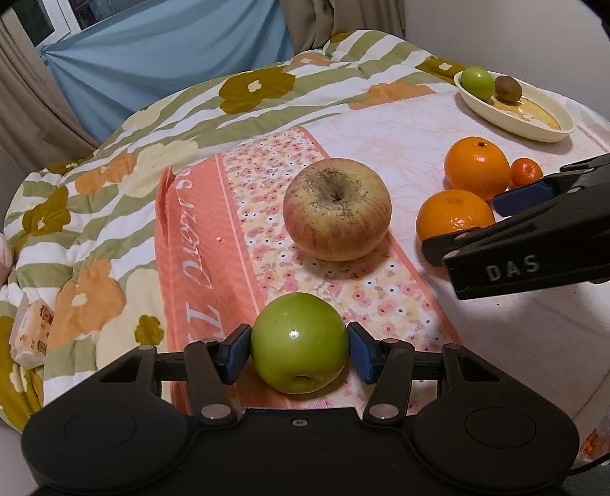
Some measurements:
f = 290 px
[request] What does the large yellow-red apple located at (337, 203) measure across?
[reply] 6.8 centimeters wide.
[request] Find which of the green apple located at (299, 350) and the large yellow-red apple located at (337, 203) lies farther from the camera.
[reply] The large yellow-red apple is further.
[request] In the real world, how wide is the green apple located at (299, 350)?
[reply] My estimate is 4.8 centimeters.
